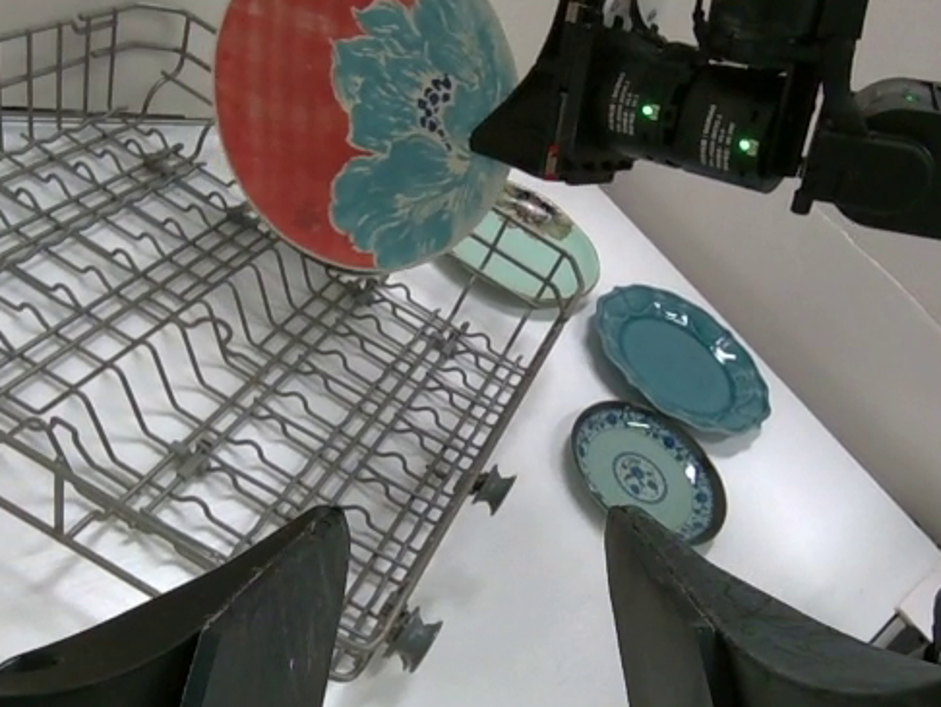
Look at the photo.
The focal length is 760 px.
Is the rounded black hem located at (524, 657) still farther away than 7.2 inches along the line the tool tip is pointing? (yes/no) I can't tell, because I don't see any rounded black hem.
Where in the image can you see a red-and-teal floral plate? (364, 105)
